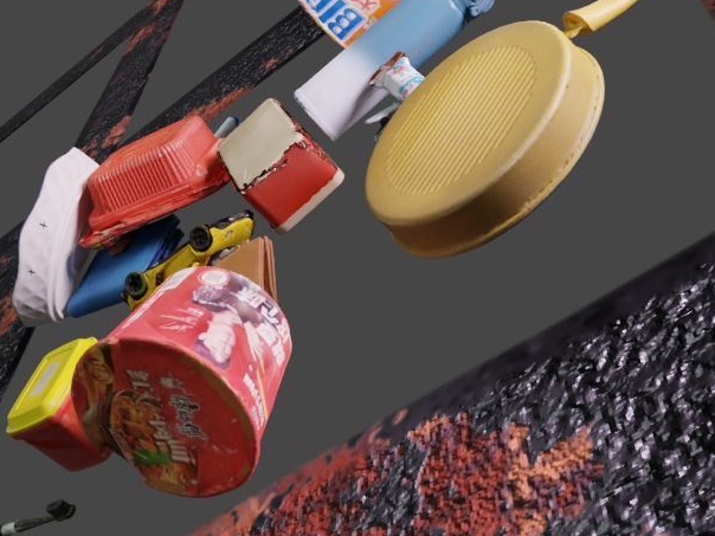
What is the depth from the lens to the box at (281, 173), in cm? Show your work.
Edges: (239, 124), (315, 208)
Physical span parallel to the image plane ≈ 11.0 cm
Span in pixels = sqrt((315 - 239)^2 + (208 - 124)^2) = 113 px
Focal length ≈ 1090 px
Distance from the camera = focal length * physical span / span in pixels = 1090 * 11.0 / 113 = 106.1 cm
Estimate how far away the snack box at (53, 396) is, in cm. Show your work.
Edges: (75, 339), (75, 471)
Physical span parallel to the image plane ≈ 11.2 cm
Span in pixels = 471 - 339 = 132 px
Distance from the camera = focal length * physical span / span in pixels = 1090 * 11.2 / 132 = 92.5 cm
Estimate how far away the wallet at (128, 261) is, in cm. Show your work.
Edges: (70, 316), (174, 214)
Physical span parallel to the image plane ≈ 16.0 cm
Span in pixels = sqrt((174 - 70)^2 + (316 - 214)^2) = 146 px
Distance from the camera = focal length * physical span / span in pixels = 1090 * 16.0 / 146 = 119.5 cm
